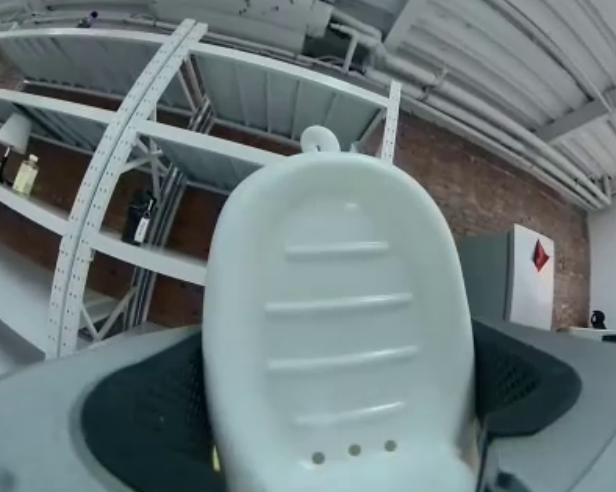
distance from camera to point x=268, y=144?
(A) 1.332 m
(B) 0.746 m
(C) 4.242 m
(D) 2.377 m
A
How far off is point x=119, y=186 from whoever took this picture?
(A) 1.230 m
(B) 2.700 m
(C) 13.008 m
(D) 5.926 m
A
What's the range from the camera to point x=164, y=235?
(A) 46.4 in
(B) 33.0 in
A
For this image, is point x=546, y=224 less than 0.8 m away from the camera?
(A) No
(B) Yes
A
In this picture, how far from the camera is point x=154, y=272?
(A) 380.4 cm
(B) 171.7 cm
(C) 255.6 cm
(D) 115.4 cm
D
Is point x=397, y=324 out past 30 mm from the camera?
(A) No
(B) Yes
B
